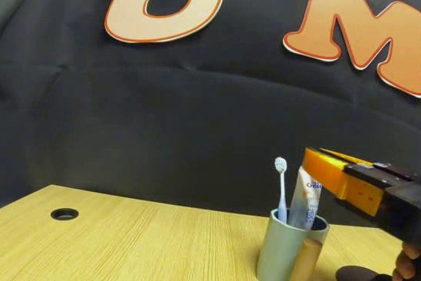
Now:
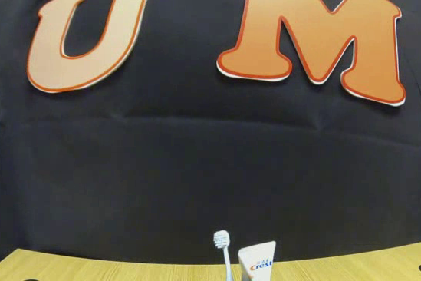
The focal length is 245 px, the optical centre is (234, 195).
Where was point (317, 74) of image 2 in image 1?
[359, 61]
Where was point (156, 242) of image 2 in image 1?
[200, 185]
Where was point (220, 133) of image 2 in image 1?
[277, 95]
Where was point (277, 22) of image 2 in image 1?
[333, 17]
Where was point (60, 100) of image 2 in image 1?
[135, 50]
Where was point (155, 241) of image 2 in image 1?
[199, 184]
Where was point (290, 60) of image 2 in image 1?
[339, 47]
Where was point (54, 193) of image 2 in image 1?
[110, 130]
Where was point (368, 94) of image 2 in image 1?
[398, 84]
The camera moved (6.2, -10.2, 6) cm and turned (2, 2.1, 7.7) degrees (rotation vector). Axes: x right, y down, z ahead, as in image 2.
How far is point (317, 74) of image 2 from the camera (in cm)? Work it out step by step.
Same point in image 1: (359, 61)
Lens distortion: too large to triangulate
Depth ≈ 35.8 cm
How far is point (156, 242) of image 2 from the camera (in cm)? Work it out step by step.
Same point in image 1: (200, 185)
Lens distortion: too large to triangulate
Depth ≈ 46.9 cm
